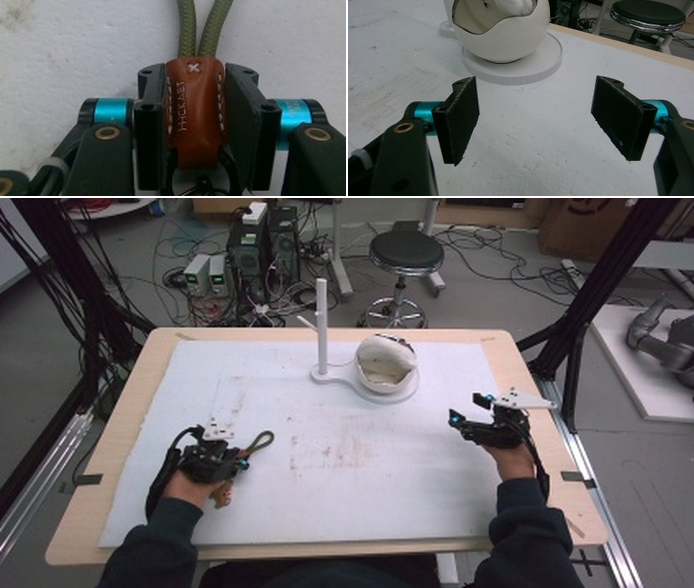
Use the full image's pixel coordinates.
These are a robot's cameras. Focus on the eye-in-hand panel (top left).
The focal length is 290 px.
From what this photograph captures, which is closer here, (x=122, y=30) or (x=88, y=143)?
(x=88, y=143)

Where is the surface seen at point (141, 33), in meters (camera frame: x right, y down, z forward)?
(-0.014, -0.028, 0.124)

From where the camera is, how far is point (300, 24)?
12.5cm

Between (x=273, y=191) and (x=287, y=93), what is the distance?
0.039 meters

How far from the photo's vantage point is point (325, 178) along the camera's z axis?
0.187ft

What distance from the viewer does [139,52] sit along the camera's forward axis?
121mm

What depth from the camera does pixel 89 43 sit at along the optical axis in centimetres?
12.3

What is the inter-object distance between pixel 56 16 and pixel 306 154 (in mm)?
115

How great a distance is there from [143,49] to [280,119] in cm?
6.8

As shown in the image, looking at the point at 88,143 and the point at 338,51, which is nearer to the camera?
the point at 88,143

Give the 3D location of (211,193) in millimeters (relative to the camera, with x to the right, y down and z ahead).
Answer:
(12, 29, 90)

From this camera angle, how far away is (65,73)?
0.387ft

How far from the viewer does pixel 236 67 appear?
94mm

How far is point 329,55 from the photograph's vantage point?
12.0cm

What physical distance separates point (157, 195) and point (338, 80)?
0.085 m

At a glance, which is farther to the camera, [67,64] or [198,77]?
[67,64]

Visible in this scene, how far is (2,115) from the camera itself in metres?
0.112
